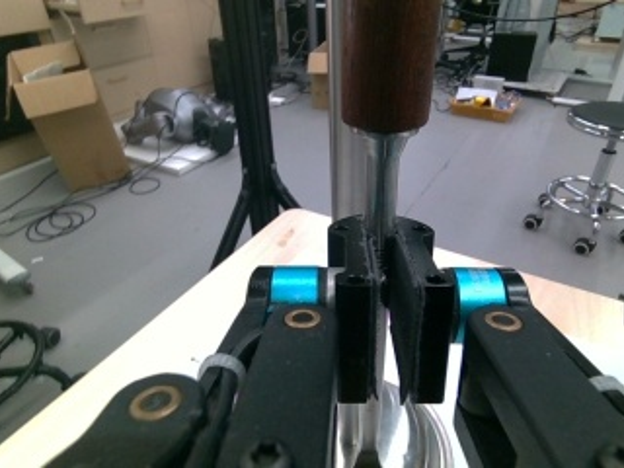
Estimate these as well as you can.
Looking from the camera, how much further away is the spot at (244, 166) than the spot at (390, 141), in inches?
50.1

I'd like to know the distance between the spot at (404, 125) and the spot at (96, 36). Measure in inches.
110.7

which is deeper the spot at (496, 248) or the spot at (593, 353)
spot at (496, 248)

